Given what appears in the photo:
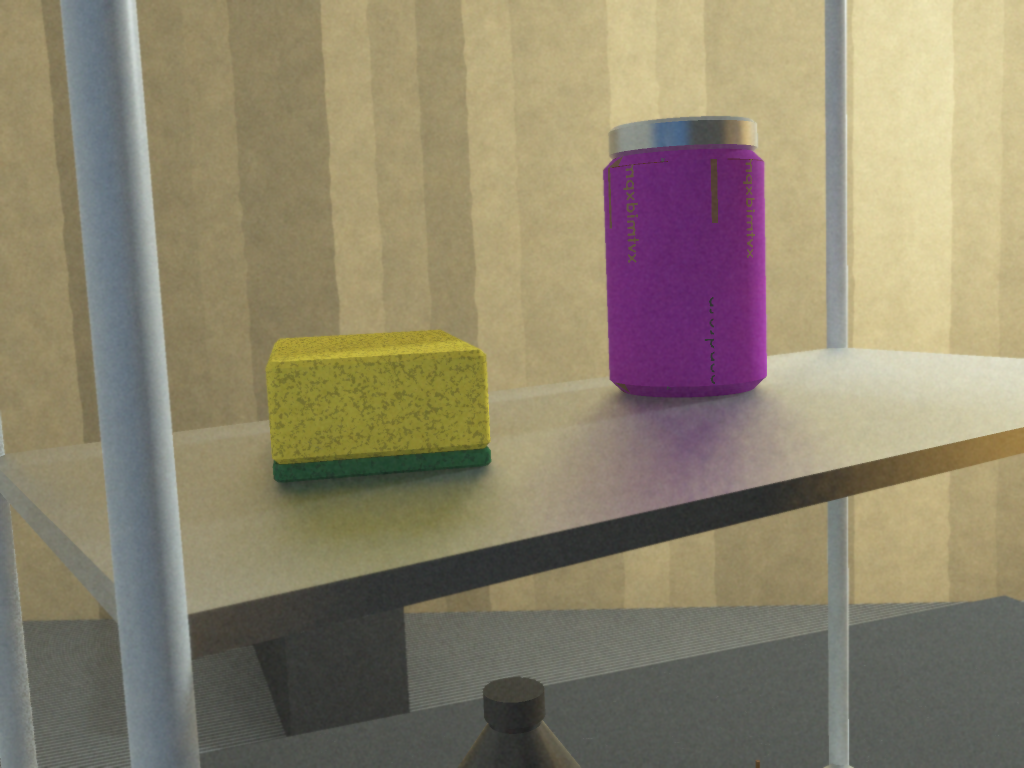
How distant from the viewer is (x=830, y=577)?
2.370 feet

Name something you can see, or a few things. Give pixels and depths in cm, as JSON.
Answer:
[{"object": "jar", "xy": [685, 257], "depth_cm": 48.7}]

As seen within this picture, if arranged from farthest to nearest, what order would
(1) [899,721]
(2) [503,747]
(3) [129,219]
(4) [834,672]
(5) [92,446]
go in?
(1) [899,721] > (4) [834,672] > (2) [503,747] > (5) [92,446] > (3) [129,219]

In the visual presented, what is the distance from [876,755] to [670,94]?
2.581m

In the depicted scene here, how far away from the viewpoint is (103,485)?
0.355 meters

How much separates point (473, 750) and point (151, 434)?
35.1 cm

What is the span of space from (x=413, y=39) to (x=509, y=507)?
3.014 metres

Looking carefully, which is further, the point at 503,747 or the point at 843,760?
the point at 843,760

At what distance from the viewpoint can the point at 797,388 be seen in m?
0.516

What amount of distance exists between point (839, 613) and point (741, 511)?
0.458m

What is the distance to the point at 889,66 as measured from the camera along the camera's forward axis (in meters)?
3.034

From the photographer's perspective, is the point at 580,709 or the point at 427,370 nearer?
the point at 427,370

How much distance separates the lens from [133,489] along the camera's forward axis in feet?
0.673

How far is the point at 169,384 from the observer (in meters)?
3.287

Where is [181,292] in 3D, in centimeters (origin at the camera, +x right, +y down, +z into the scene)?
(-102.5, -28.4, 324.7)

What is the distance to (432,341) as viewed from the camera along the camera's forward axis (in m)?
0.399

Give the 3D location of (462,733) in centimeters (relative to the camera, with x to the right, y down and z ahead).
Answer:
(-3.9, 27.7, 83.1)

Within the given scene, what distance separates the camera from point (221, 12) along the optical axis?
10.276 ft
